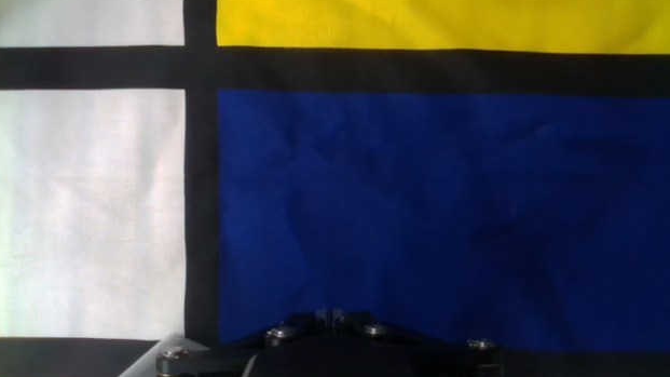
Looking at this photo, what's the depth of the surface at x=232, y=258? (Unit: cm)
30.7
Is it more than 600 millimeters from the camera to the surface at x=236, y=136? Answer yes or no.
no
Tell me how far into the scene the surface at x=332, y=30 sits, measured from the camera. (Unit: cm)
30.2
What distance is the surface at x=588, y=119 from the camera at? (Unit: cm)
29.8
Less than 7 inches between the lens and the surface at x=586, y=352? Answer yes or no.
no
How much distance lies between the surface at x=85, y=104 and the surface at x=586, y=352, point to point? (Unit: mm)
347
